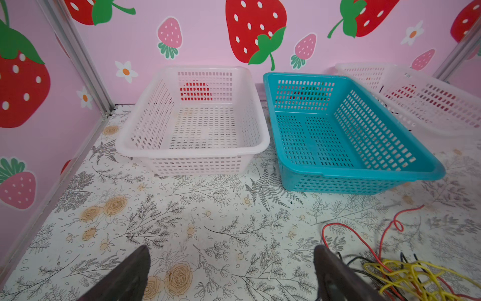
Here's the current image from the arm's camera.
need width of the white basket at (194, 129)
In mm, please. 264 millimeters
How far do you reckon the white basket at (194, 129) is from the blue basket at (346, 148) in mm? 407 millimeters
